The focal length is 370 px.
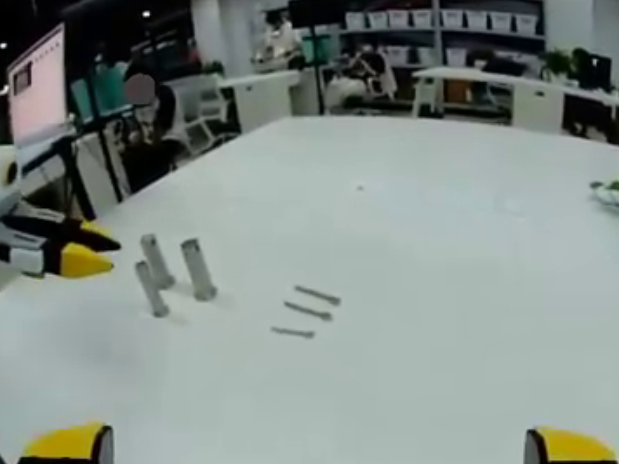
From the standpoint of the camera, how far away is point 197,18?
5377mm

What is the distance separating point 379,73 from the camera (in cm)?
473.7

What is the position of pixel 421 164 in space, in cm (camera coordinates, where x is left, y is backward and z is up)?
(-21.8, -68.9, 13.5)

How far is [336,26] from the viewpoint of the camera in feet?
17.233

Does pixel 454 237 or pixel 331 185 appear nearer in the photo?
pixel 454 237

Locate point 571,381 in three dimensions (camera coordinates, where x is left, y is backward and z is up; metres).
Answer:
(-0.212, -0.223, -0.113)

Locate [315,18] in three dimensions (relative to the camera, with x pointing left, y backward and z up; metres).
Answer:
(-0.080, -3.670, 2.432)

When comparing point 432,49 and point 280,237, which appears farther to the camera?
point 432,49

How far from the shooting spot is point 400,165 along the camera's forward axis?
68.9 centimetres

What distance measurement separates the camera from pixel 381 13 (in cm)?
488.6

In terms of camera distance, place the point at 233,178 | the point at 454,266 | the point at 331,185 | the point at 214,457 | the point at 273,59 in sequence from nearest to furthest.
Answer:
the point at 214,457, the point at 454,266, the point at 331,185, the point at 233,178, the point at 273,59

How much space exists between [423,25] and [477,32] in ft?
2.644

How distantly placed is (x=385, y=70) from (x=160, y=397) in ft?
16.903

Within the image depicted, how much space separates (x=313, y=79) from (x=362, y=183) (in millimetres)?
3940

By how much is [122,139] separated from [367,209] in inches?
91.70

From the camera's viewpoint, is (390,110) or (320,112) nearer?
(320,112)

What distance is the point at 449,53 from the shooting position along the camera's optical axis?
4.697m

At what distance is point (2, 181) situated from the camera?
0.791 feet

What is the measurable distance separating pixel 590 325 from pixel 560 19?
5657 millimetres

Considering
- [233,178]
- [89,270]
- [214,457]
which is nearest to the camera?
[214,457]

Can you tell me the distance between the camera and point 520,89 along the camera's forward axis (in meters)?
2.399

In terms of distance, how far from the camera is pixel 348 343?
30.2 cm

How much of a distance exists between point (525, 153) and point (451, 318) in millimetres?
612
